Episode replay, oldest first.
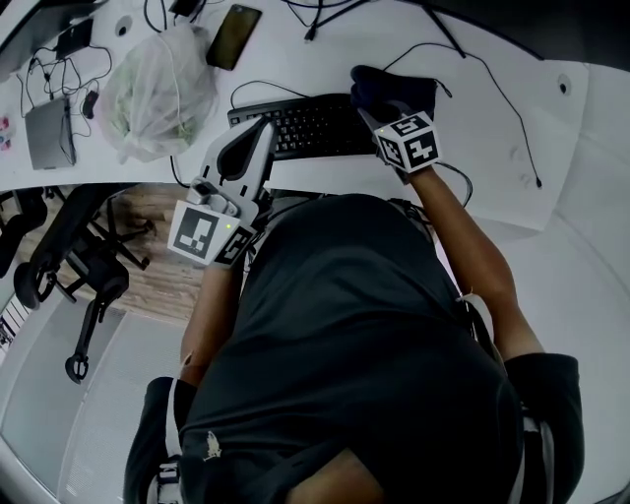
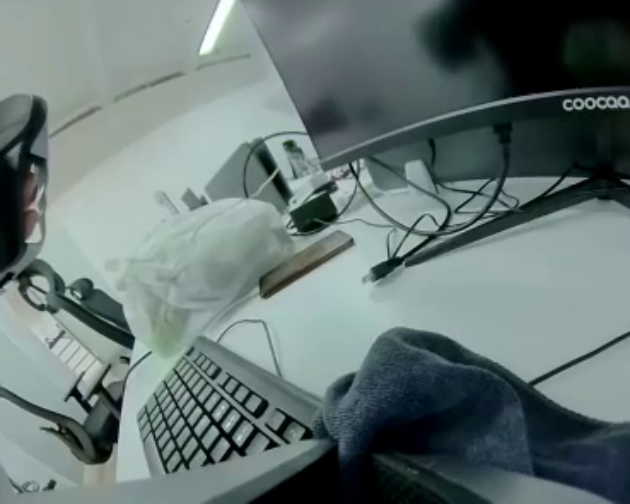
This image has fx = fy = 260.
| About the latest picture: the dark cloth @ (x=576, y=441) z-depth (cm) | 6.5 |
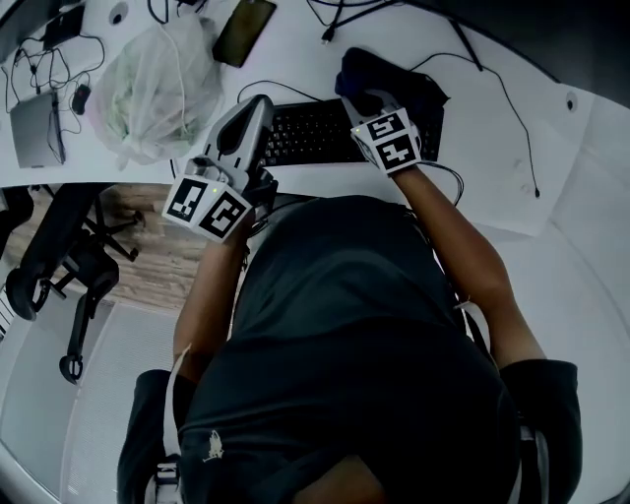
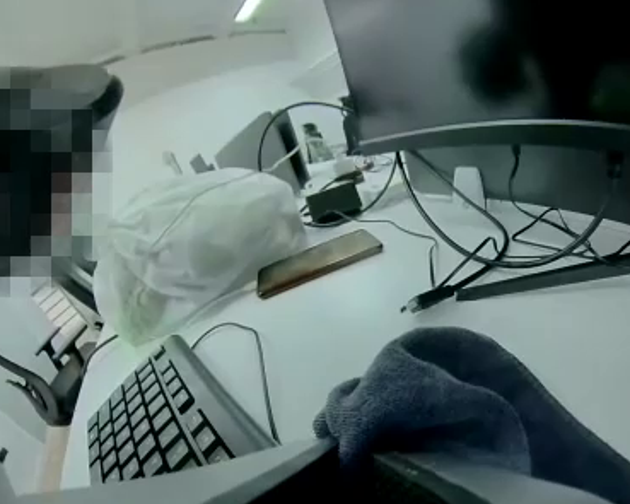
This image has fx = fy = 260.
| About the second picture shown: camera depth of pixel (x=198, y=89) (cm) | 396.0 |
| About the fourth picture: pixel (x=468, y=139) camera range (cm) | 17.3 |
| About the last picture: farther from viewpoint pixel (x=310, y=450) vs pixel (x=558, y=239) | pixel (x=558, y=239) |
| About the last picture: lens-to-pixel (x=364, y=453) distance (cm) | 7.8 |
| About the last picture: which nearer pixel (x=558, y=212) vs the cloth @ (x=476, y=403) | cloth @ (x=476, y=403) |
